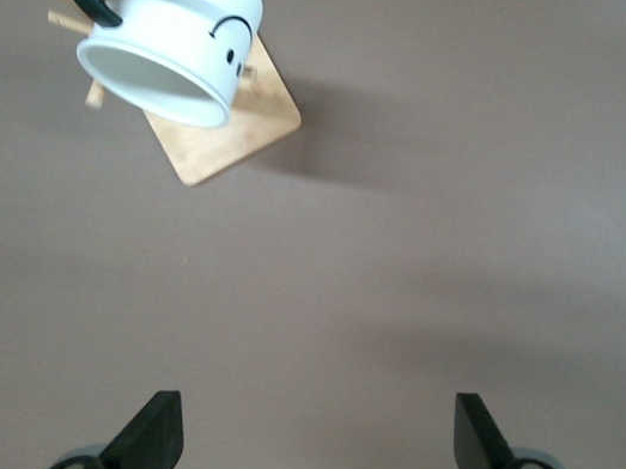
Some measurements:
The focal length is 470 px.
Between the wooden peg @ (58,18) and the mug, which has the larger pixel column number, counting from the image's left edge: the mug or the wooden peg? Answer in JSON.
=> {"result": "the mug"}
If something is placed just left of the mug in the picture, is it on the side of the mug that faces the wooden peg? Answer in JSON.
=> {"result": "yes"}
